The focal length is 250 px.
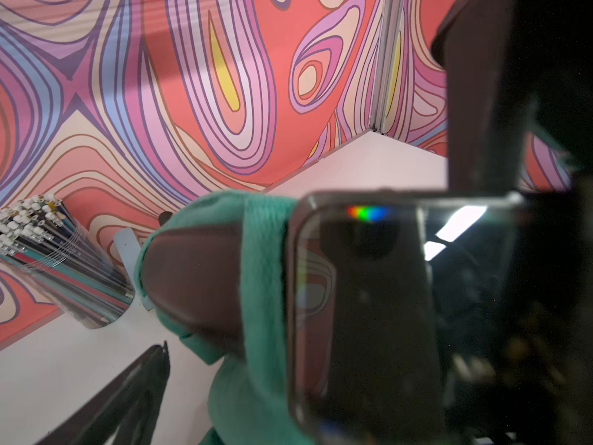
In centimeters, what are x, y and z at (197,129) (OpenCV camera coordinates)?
(-18.7, -16.4, 46.1)

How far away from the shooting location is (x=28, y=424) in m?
0.298

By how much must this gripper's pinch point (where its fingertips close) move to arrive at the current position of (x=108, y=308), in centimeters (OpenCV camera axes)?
(-28.2, 7.3, 27.0)

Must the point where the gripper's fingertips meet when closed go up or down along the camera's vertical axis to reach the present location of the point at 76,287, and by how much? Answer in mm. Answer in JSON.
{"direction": "down", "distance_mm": 33}

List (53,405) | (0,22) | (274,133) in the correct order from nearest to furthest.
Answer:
(0,22) → (53,405) → (274,133)

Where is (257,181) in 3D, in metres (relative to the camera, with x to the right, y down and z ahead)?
(-0.095, -0.095, 0.603)

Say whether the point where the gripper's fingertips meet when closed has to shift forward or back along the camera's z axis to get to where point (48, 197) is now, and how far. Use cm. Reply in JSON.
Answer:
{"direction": "forward", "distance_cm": 21.0}

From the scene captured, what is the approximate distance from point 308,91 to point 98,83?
411mm

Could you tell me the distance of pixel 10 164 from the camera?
31.4cm

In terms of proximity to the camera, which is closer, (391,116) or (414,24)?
(414,24)

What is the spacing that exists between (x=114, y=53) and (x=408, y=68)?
2.148 feet

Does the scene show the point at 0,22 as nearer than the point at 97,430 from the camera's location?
No

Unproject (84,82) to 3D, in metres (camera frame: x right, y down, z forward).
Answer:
(-0.295, -0.182, 0.330)

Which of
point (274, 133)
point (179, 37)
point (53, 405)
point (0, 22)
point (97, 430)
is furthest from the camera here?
point (274, 133)

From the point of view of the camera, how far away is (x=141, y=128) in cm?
40.0

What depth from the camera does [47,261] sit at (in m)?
0.284

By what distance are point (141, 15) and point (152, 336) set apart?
43.3 cm

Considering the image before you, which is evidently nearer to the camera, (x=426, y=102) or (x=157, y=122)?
(x=157, y=122)

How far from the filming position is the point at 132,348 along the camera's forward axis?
1.158 feet

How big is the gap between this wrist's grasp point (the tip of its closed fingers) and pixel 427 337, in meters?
0.069

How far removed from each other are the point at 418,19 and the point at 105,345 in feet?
2.857

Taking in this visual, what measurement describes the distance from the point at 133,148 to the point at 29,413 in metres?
0.364

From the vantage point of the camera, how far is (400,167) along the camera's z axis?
61.2 centimetres

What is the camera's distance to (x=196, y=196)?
0.515m

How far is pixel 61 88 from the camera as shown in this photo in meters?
0.318

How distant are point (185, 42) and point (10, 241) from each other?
343mm

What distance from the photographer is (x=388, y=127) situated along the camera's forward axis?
78.7 cm
